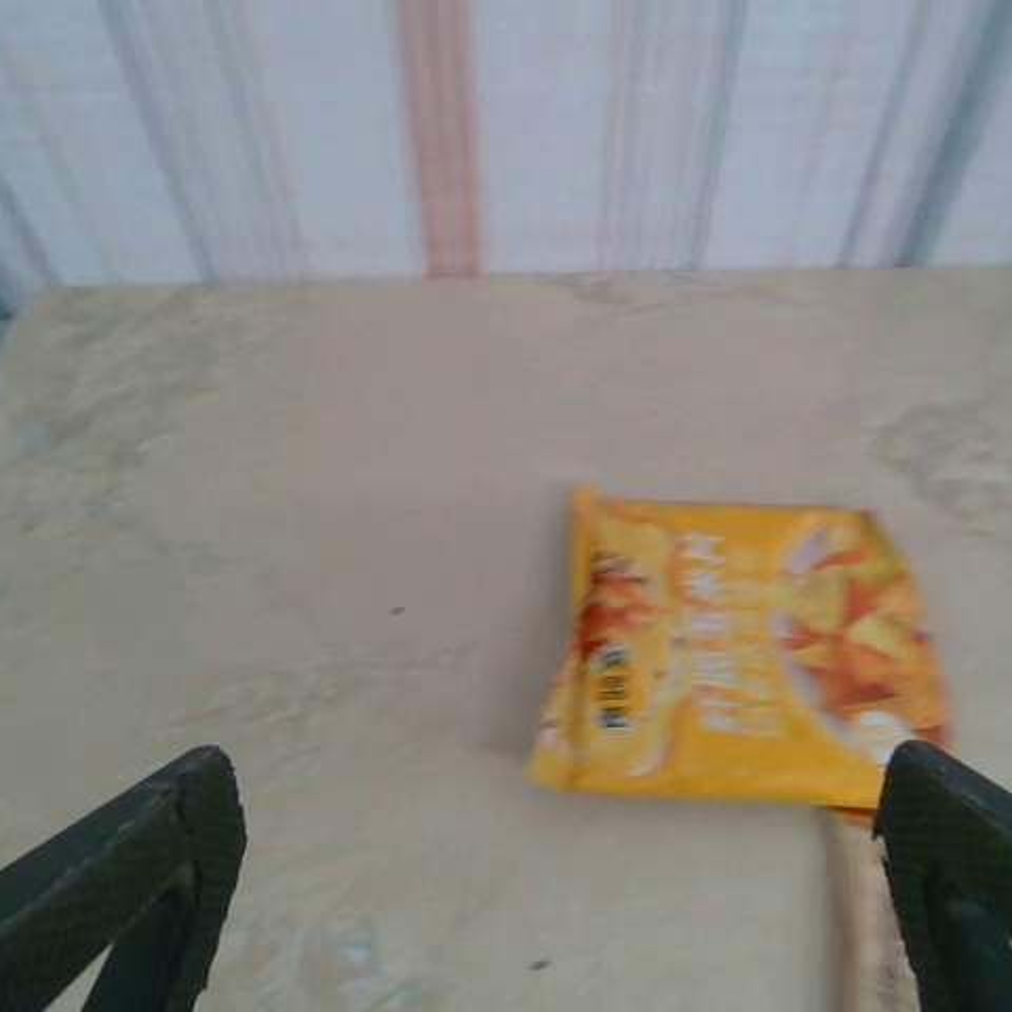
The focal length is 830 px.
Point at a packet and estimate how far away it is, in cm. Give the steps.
Position in the image: (751, 658)
Edge pixels: (572, 638), (938, 668)
Apparent size = sqrt((938 - 572)^2 + (668 - 638)^2) = 367 px
Actual size ≈ 13.8 cm
Distance from the camera = focal length * actual size / apparent size = 830 * 13.8 / 367 = 31.2 cm
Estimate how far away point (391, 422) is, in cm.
40.5
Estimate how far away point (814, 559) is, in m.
0.334
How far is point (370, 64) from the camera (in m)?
0.384
